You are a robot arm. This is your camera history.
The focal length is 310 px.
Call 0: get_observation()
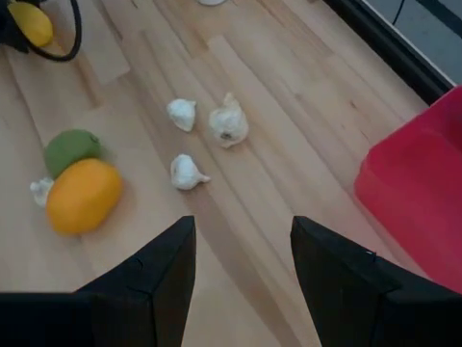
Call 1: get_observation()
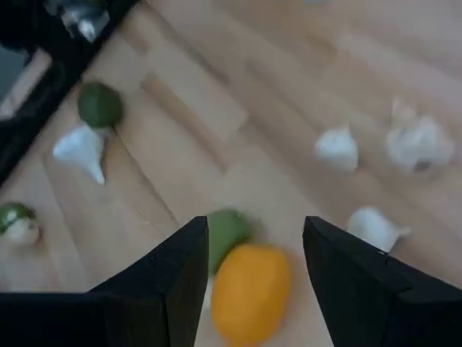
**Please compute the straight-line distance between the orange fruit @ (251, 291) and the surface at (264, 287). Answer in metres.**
0.010

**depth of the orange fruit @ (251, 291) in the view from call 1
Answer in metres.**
0.218

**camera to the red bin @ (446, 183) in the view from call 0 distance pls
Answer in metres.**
0.309

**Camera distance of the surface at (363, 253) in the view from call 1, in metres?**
0.076

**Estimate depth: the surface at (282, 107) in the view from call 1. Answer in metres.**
0.303

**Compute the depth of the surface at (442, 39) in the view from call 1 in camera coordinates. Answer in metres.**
0.246

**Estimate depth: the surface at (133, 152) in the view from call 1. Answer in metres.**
0.393

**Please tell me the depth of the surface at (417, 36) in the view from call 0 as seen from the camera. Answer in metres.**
1.394

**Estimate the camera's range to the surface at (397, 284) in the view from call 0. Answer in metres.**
0.062

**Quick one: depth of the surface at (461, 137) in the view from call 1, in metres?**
0.222

